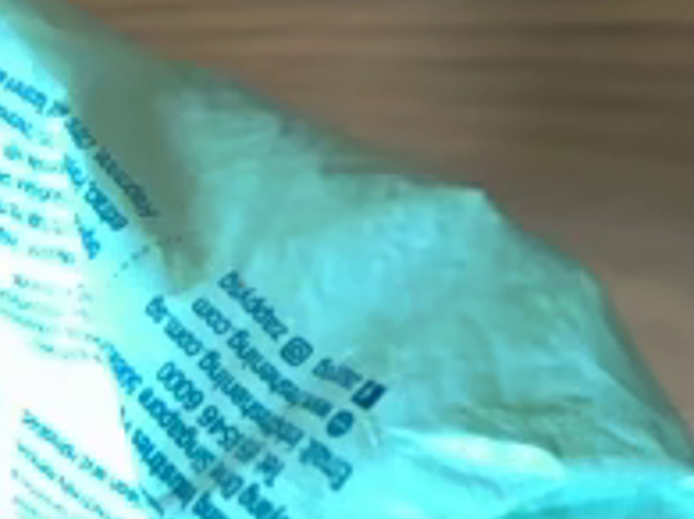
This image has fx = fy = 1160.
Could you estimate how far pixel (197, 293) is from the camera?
8.9 centimetres

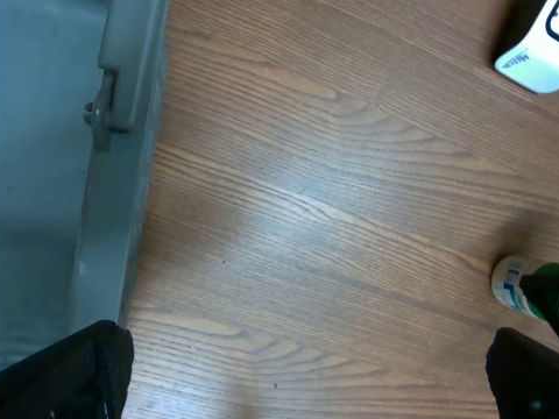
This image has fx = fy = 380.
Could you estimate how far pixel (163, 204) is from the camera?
40.1 centimetres

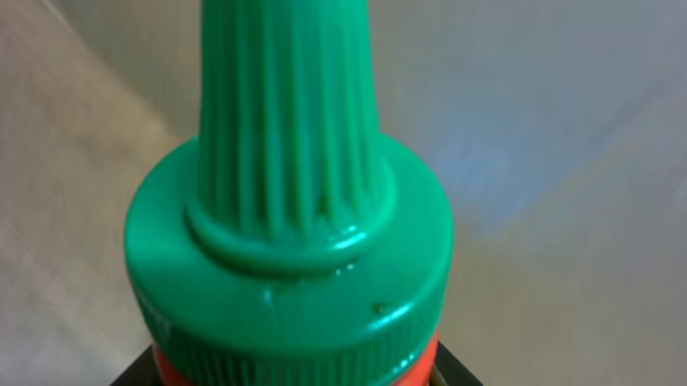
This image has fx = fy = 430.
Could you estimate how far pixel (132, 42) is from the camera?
37.2 centimetres

